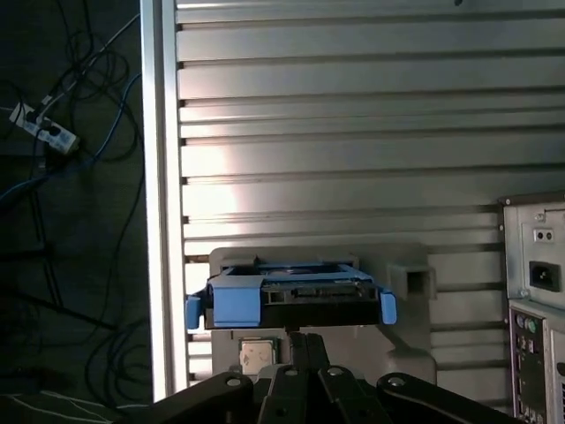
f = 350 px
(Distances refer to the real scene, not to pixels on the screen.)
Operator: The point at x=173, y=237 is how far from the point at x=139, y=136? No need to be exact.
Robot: 95 cm
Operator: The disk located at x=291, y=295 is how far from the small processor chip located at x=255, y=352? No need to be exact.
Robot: 16 cm
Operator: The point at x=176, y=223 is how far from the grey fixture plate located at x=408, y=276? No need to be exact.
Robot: 24 cm
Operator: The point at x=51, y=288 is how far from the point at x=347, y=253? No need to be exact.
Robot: 119 cm
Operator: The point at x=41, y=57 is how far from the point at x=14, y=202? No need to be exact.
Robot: 53 cm
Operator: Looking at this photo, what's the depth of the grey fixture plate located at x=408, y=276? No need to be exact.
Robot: 34 cm
